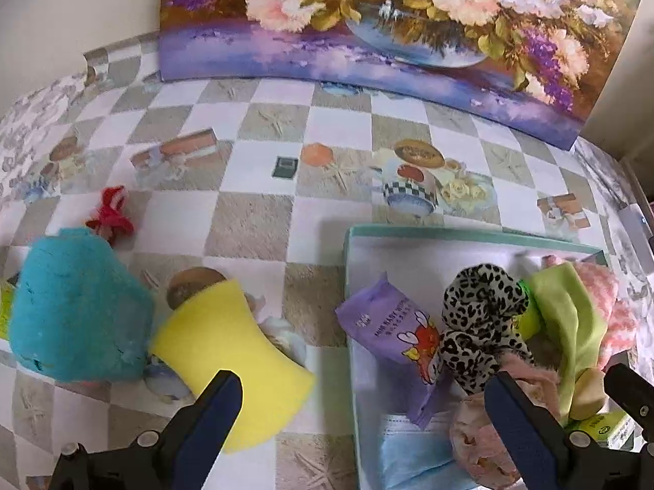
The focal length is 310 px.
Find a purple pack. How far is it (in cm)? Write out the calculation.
Position in the image: (380, 318)
Opposite edges: (361, 290), (436, 390)
Span in pixels = √((436 − 361)² + (390 − 290)²) = 125 px
Physical span ≈ 7.6 cm
Distance from the camera = focal length × physical span / span in pixels = 310 × 7.6 / 125 = 18.8 cm
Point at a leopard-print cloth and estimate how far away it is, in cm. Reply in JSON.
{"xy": [482, 302], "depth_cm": 18.1}
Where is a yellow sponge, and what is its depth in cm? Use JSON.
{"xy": [211, 334], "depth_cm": 17.0}
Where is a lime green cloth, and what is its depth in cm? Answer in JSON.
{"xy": [575, 325], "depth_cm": 19.9}
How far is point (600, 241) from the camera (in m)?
0.321
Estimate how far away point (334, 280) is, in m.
0.230
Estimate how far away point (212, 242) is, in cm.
22.1
